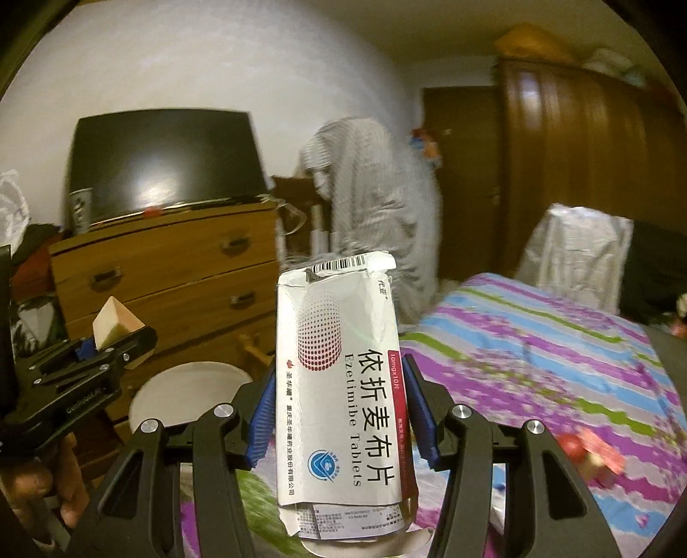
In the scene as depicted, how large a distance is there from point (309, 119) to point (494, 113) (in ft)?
5.779

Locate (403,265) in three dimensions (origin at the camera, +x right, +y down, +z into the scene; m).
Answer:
(0.332, -0.161, 1.447)

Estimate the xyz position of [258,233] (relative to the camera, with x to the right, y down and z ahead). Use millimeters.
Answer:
(-283, -203, 826)

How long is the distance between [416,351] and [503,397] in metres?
0.216

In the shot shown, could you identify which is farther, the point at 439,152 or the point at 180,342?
the point at 439,152

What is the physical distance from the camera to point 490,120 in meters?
1.753

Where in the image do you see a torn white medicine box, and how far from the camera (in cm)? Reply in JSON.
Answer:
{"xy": [338, 386], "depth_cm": 9.9}

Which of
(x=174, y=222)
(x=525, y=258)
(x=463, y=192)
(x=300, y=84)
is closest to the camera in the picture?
(x=174, y=222)

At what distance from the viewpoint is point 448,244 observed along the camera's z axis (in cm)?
241.3

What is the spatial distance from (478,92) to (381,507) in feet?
9.397

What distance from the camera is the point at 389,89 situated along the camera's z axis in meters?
1.766

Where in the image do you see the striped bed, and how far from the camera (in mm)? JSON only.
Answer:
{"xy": [536, 343], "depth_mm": 565}

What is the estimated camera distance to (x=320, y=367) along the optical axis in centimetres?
10.6

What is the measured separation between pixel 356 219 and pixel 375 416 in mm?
1353

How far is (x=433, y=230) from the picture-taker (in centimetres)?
185.4

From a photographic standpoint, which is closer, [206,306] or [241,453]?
[241,453]

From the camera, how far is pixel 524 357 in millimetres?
513

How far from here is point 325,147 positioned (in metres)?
1.346

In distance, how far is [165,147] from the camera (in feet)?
2.315
